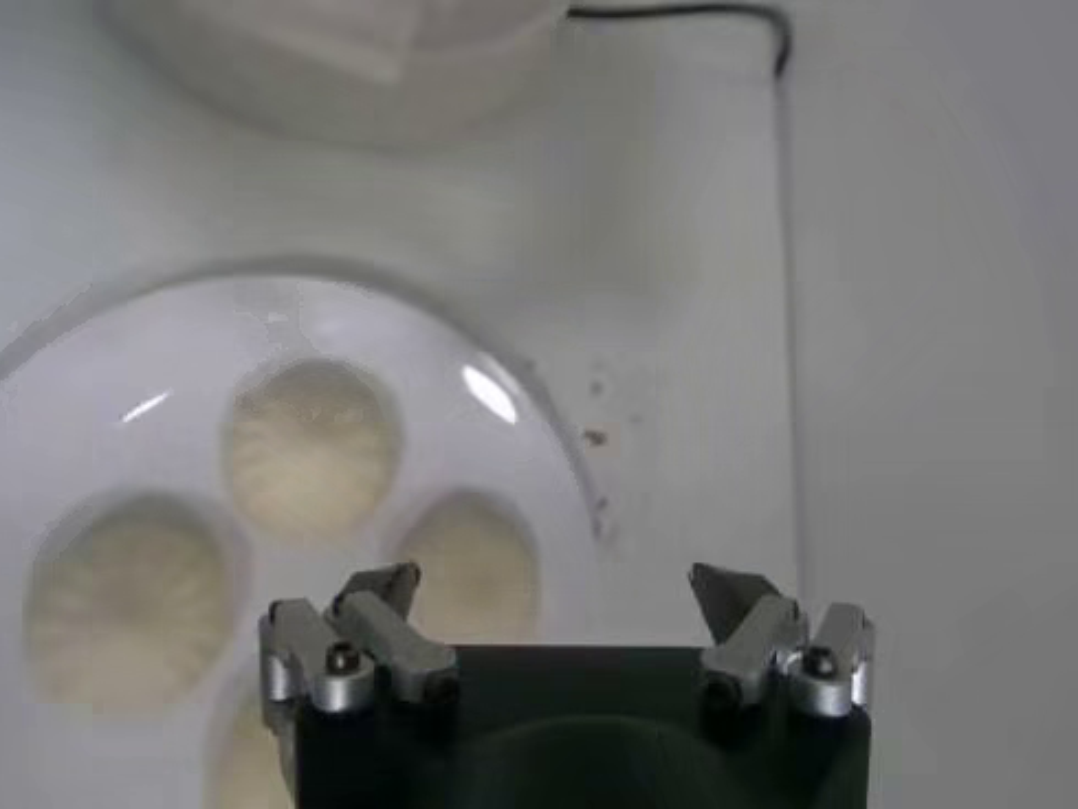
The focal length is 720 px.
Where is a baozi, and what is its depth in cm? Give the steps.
Location: (313, 442)
Endpoints: (223, 448), (399, 448)
Size in the image = 399 − 223 = 176 px
True size ≈ 8.6 cm
Depth = focal length × true size ÷ size in the image = 720 × 8.6 ÷ 176 = 35.2 cm
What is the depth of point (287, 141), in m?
0.393
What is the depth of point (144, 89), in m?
0.370
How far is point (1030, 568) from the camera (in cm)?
35.2
